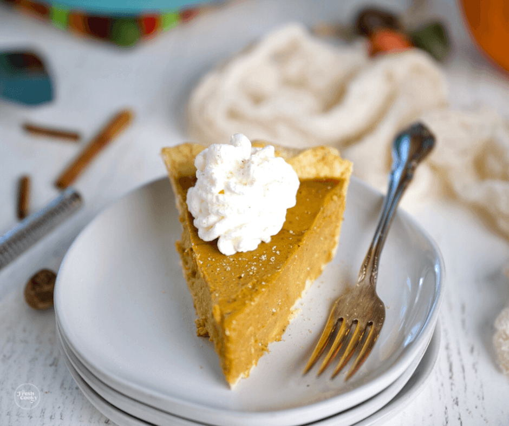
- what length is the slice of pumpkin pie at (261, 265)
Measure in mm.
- 104 millimetres.
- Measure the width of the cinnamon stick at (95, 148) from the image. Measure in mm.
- 8 millimetres.
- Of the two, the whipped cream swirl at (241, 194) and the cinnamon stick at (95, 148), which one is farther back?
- The cinnamon stick.
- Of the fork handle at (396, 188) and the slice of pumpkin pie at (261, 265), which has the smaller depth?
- The slice of pumpkin pie.
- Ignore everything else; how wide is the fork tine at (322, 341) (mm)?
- 4 millimetres.
